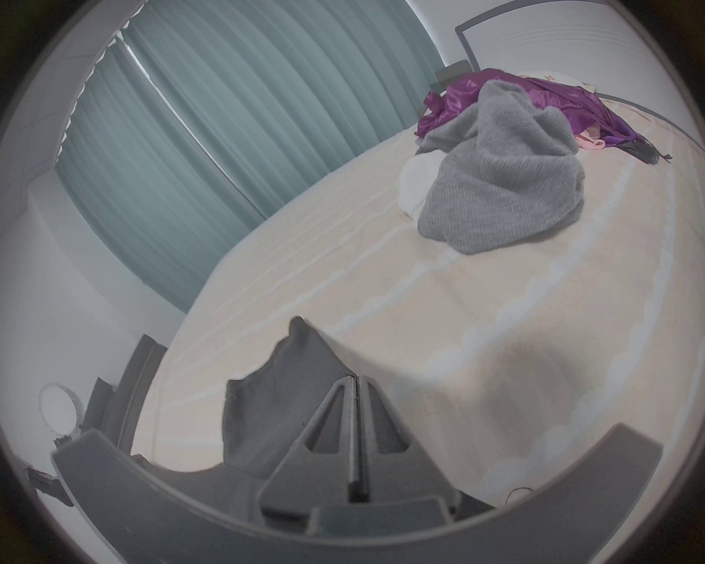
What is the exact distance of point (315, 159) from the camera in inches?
43.64

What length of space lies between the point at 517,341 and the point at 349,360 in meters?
0.122

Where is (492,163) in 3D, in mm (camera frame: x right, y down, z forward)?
(116, -97, 119)

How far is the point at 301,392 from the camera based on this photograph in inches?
5.55

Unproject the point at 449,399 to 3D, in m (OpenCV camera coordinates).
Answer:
(0.058, 0.069, 0.094)

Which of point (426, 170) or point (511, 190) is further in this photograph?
point (426, 170)

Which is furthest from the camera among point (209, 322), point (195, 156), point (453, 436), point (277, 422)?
point (195, 156)

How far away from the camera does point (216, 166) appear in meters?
1.030

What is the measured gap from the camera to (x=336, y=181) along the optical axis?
645 millimetres

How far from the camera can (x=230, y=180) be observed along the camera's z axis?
1105 mm

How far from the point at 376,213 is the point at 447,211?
0.150m

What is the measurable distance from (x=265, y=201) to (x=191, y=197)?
2.056 feet

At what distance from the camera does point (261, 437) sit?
127 millimetres

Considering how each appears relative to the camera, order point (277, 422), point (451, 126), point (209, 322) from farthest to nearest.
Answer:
point (209, 322), point (451, 126), point (277, 422)

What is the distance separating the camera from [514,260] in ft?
0.399

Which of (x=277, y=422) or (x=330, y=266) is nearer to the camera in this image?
(x=277, y=422)

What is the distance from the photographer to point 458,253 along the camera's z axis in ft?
0.519

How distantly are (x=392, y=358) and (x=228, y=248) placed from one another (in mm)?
1683

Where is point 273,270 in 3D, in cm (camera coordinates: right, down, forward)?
(-15.9, -2.4, 37.3)

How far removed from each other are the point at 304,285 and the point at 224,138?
1.400m

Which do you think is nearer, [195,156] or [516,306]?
[516,306]

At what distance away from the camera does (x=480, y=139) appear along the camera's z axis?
4.74 inches

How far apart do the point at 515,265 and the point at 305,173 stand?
4.322 feet
